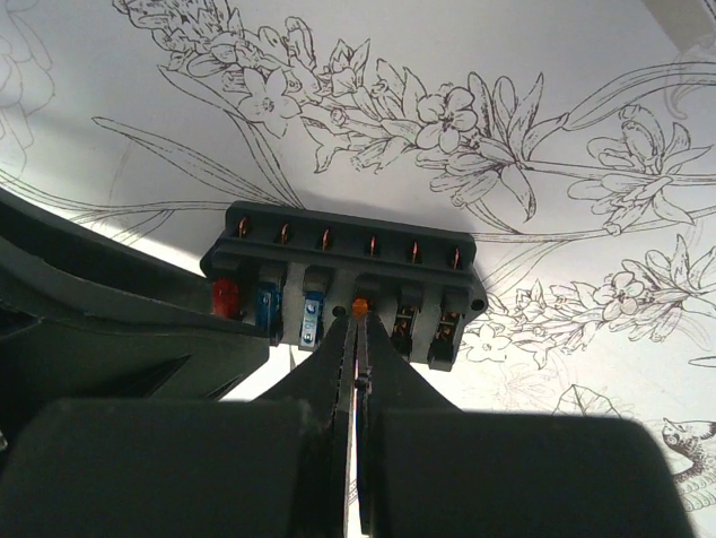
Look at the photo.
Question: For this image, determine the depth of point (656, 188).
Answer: 15.8 cm

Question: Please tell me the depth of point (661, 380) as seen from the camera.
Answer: 19.5 cm

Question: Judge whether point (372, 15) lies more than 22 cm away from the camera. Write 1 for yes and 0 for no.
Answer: 0

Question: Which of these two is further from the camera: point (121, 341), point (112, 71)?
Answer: point (112, 71)

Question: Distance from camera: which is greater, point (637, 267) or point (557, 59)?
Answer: point (637, 267)

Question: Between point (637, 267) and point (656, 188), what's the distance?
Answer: 3.2 cm

